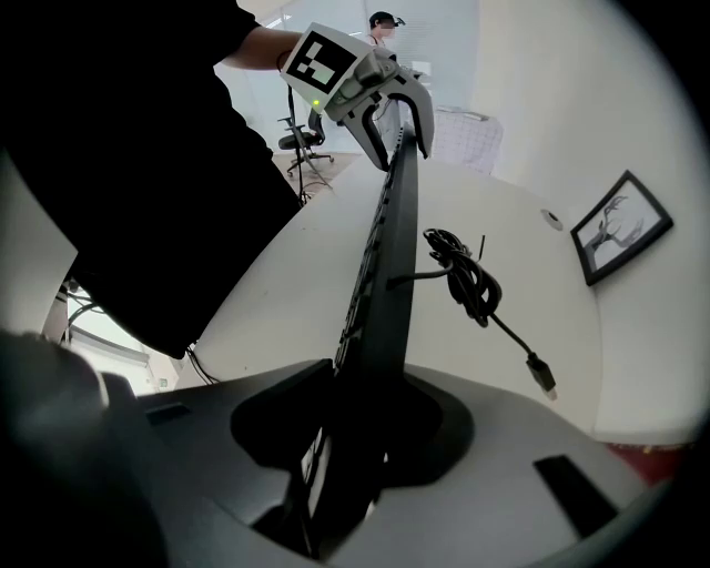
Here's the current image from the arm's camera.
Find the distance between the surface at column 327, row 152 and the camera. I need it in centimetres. 225.1 centimetres
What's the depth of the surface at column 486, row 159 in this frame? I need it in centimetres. 104.8 centimetres
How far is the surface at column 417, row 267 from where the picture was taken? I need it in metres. 0.207 metres
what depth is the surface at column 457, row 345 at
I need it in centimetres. 15.6 centimetres
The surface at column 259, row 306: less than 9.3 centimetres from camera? No
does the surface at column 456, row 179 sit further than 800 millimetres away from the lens No
